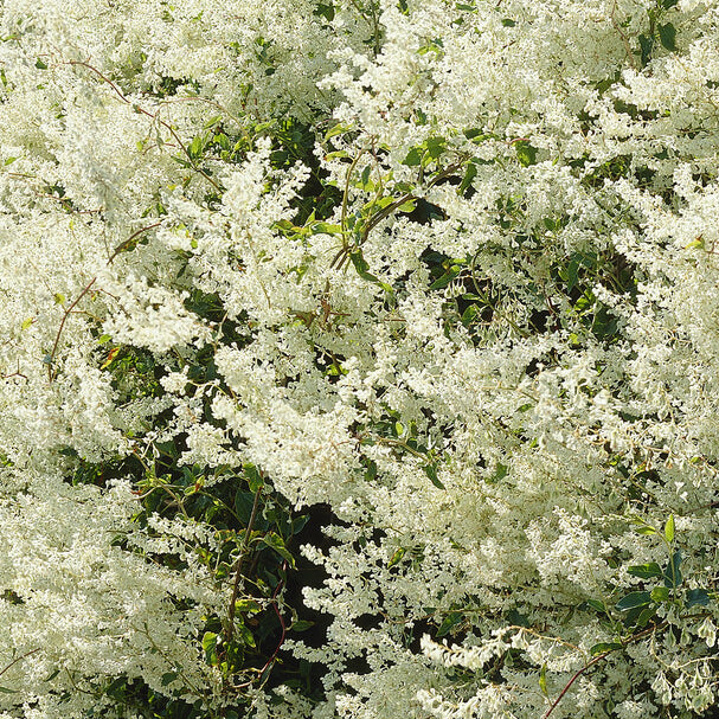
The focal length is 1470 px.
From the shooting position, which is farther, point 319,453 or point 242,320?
point 242,320

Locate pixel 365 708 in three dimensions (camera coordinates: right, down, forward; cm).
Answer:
(1, 62, 263)

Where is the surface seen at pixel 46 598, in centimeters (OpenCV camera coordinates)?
(-62, 47, 292)

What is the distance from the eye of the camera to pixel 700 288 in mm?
2377

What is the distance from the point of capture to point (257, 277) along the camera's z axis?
9.30 ft

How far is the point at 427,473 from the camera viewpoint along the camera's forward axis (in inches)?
100

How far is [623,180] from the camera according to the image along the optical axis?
2852 mm

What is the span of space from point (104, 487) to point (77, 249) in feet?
1.83

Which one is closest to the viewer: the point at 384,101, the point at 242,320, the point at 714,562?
the point at 714,562

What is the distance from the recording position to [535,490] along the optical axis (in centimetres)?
252

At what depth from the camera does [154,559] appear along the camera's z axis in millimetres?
3108

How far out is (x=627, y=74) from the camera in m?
2.72

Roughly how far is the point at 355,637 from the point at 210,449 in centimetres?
44

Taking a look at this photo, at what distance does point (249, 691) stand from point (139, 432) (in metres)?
0.59

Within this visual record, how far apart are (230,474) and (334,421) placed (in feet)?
1.95

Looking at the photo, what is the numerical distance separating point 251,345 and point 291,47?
113cm

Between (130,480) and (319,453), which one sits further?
(130,480)

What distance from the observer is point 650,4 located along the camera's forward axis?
9.88 ft

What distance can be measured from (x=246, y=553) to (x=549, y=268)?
86 cm

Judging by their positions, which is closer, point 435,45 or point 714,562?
point 714,562

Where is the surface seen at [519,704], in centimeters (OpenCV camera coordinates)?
(27, 59, 254)

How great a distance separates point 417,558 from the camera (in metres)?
2.74

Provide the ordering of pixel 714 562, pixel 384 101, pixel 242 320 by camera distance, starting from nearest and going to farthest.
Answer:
pixel 714 562, pixel 384 101, pixel 242 320
